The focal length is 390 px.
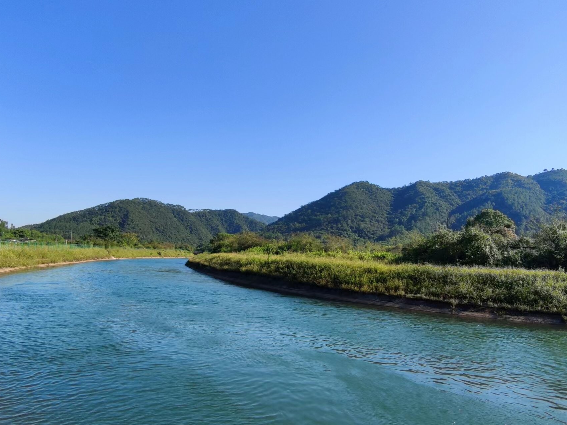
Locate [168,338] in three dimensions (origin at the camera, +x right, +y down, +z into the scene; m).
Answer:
(-3.86, 4.21, 12.72)

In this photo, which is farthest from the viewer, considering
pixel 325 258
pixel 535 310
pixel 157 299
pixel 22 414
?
pixel 325 258

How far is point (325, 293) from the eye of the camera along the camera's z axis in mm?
25382

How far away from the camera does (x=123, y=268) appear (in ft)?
162

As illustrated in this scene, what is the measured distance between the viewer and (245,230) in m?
76.4

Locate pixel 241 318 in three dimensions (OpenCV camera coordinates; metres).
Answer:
(-1.90, 4.65, 16.94)

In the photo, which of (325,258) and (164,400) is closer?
(164,400)

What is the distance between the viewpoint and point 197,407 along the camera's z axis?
7.39m

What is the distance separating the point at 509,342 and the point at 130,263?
6115cm

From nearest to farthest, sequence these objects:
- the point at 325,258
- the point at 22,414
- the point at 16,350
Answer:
the point at 22,414 < the point at 16,350 < the point at 325,258

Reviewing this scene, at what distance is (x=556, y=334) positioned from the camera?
15824mm

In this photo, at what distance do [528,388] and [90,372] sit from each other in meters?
10.3

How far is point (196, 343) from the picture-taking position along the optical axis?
484 inches

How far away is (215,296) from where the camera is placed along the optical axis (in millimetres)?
24593

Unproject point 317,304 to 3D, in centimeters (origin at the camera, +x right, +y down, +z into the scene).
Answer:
(186, 525, 2226)

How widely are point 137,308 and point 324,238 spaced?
39.2 m

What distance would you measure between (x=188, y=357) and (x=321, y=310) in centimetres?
1042

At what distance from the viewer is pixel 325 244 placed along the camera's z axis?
49630 mm

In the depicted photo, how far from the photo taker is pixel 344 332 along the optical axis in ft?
48.4

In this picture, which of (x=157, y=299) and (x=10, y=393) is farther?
(x=157, y=299)

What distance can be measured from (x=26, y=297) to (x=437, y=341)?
20209 millimetres

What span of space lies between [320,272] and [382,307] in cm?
642
